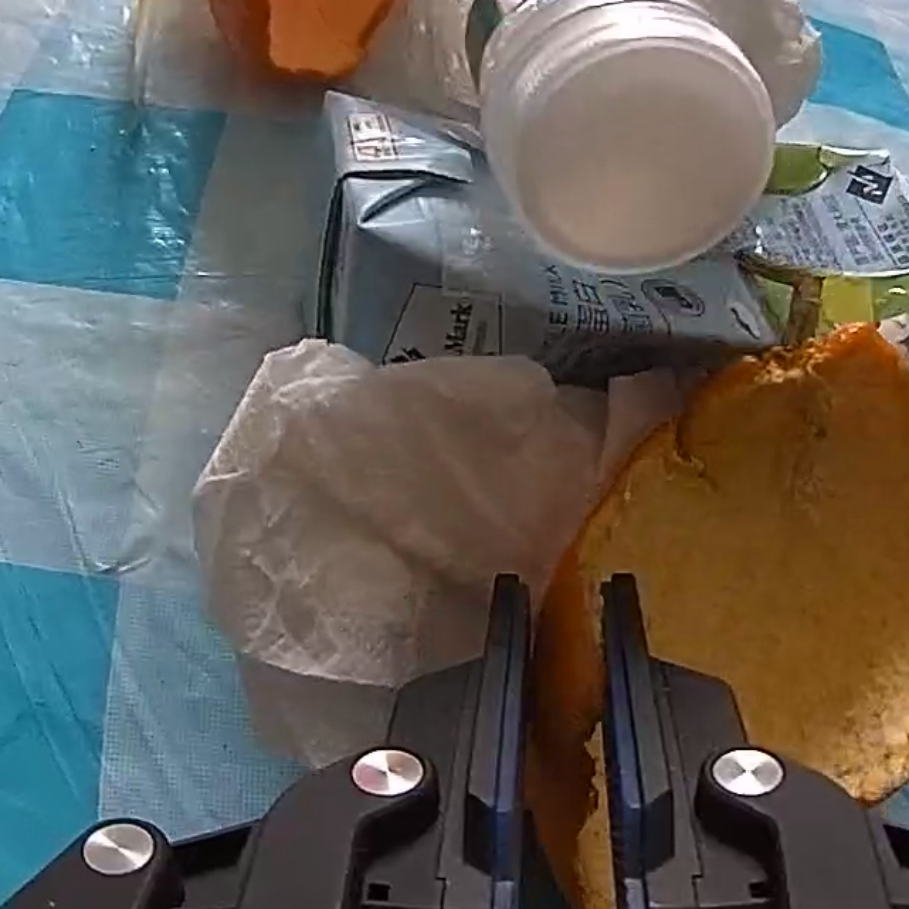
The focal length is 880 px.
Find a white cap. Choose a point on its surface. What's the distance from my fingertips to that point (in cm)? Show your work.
Where the fingertips would meet: at (553, 611), depth ≈ 13.1 cm
White cap: at (628, 135), depth ≈ 10.7 cm
Ahead = object depth - fingertip depth = 10.7 - 13.1 = -2.4 cm
Right of the fingertips ≈ 1.0 cm
Down from the fingertips ≈ -6.6 cm
Straight-line distance = √(ahead² + right² + down²) = √((-2.4)² + 1.0² + (-6.6)²) = 7.1 cm
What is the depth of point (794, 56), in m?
0.144
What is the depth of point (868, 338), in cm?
13.9
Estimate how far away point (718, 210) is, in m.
0.116
